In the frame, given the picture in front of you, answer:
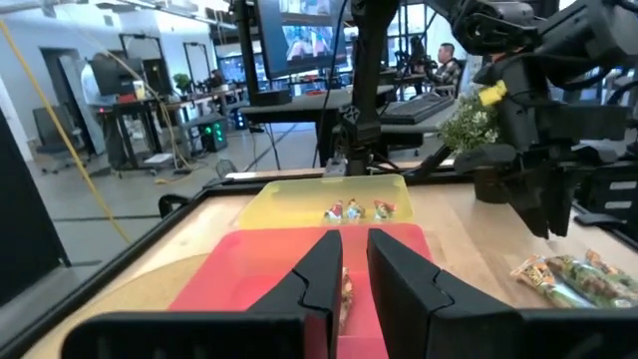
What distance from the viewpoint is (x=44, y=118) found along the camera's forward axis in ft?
15.00

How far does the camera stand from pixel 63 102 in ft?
15.23

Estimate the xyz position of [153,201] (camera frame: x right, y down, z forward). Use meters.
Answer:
(-1.742, 0.197, 3.318)

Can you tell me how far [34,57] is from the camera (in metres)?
4.36

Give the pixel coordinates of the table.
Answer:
[431, 120]

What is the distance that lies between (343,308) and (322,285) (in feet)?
1.09

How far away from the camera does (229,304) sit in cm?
40.8

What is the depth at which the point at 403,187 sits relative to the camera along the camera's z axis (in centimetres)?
55.5

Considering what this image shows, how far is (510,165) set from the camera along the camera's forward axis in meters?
0.31

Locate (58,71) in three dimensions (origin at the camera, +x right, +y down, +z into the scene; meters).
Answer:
(-3.769, -1.597, 4.568)

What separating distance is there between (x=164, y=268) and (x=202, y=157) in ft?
14.50

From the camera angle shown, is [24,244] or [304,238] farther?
[24,244]

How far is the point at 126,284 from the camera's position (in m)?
0.46

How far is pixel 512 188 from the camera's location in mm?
343

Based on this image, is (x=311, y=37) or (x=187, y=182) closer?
(x=311, y=37)

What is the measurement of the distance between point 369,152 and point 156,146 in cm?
447.0

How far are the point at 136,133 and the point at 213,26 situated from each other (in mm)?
2146

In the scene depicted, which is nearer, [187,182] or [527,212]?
[527,212]
